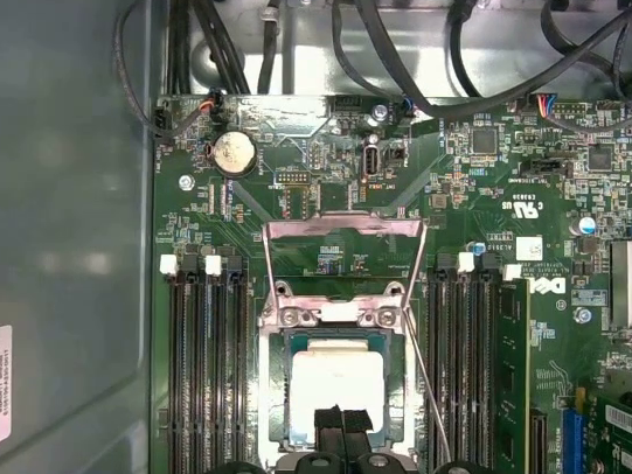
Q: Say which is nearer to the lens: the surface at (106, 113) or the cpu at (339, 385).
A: That's the surface at (106, 113).
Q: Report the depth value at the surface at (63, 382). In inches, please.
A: The camera is 6.0 inches from the surface at (63, 382).
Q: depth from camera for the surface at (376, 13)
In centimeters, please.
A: The depth is 16.8 centimeters.
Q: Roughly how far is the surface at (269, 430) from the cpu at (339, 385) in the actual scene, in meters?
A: Around 0.041 meters.
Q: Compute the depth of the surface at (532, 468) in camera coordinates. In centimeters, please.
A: Looks like 21.7 centimeters.
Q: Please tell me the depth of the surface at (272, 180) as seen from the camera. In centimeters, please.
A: Estimated at 23.0 centimeters.
